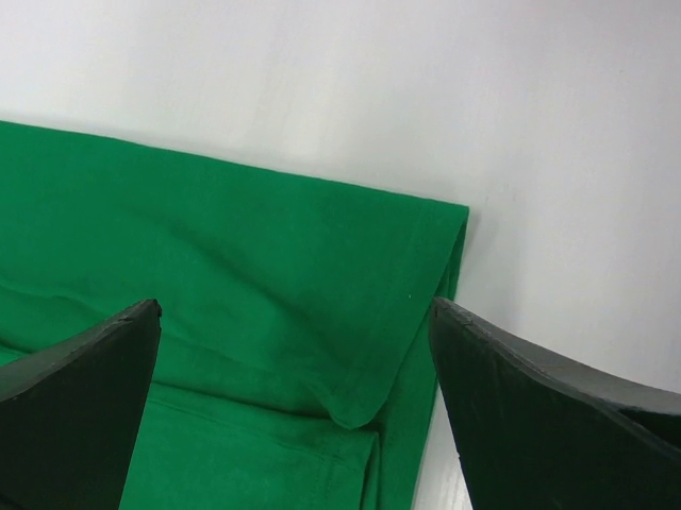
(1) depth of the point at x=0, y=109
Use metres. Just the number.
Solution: 0.279
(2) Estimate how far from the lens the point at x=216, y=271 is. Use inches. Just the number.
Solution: 9.1
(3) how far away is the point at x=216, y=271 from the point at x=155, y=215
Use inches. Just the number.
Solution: 1.9
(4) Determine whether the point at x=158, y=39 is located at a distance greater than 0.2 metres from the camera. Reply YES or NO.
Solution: YES
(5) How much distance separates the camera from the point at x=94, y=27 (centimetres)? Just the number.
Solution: 28.4
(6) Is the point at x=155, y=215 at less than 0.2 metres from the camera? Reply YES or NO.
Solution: NO
